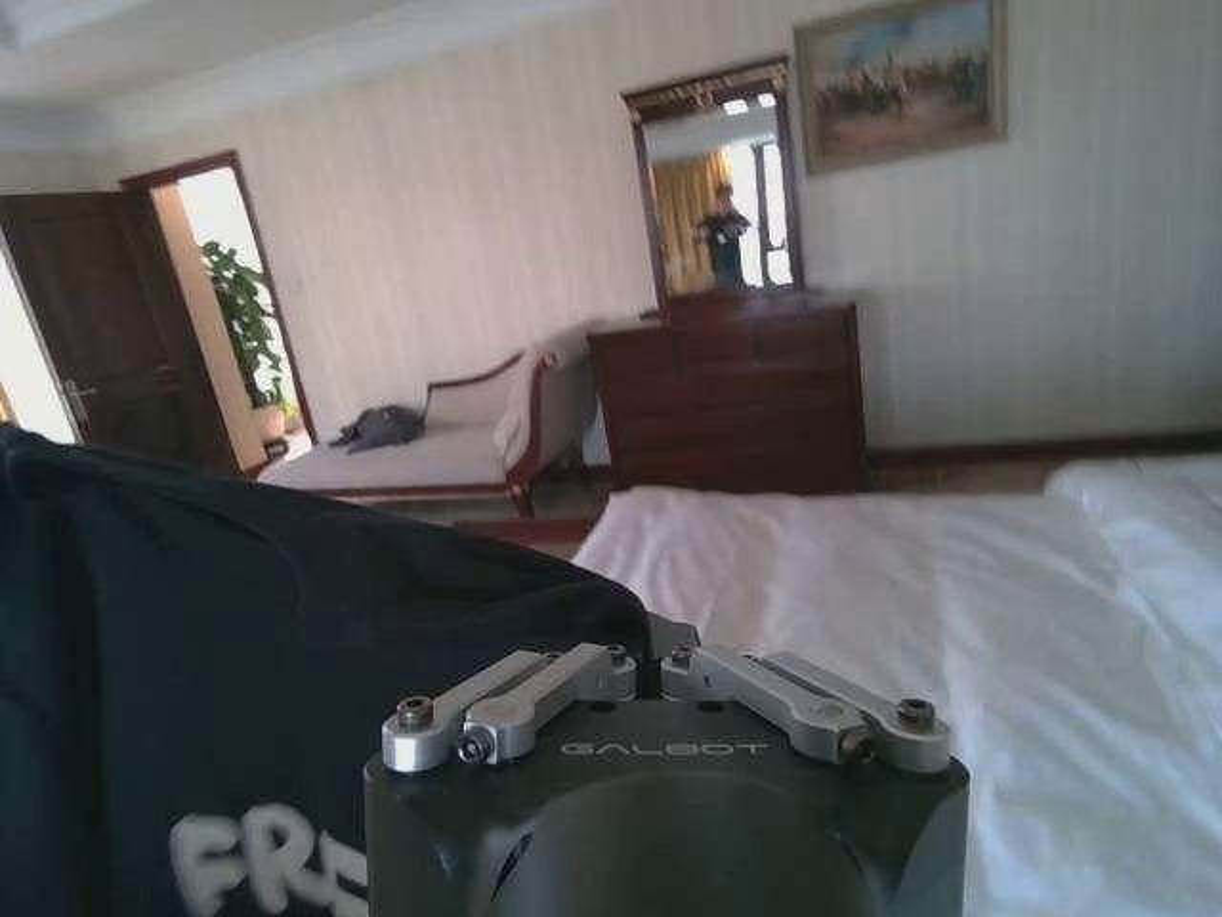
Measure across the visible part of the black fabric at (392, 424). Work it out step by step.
True size ≈ 47.1 cm
Edge pixels: (341, 435), (421, 419)
Size in pixels = √((421 - 341)² + (435 - 419)²) = 82 px
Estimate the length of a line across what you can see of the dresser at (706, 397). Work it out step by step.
True size ≈ 113.1 cm
Edge pixels: (601, 403), (860, 390)
Size in pixels = √((860 - 601)² + (403 - 390)²) = 259 px
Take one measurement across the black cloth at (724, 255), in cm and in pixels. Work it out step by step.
True size ≈ 32.0 cm
Edge pixels: (724, 214), (724, 285)
Size in pixels = 285 - 214 = 71 px
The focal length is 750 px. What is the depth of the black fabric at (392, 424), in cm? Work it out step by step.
Distance = focal length × true size / size in pixels = 750 × 47.1 / 82 = 430.8 cm
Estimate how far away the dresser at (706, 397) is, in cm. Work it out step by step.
Distance = focal length × true size / size in pixels = 750 × 113.1 / 259 = 327.5 cm
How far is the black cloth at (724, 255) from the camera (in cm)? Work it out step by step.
Distance = focal length × true size / size in pixels = 750 × 32.0 / 71 = 338.0 cm
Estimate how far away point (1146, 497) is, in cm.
134.6
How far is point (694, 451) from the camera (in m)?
3.384
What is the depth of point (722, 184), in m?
3.391
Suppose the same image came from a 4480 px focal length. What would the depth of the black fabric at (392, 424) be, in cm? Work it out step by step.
Distance = focal length × true size / size in pixels = 4480 × 47.1 / 82 = 2573.3 cm
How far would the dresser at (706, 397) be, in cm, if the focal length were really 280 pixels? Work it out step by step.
Distance = focal length × true size / size in pixels = 280 × 113.1 / 259 = 122.3 cm
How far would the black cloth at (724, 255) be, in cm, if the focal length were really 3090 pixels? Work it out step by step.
Distance = focal length × true size / size in pixels = 3090 × 32.0 / 71 = 1392.7 cm
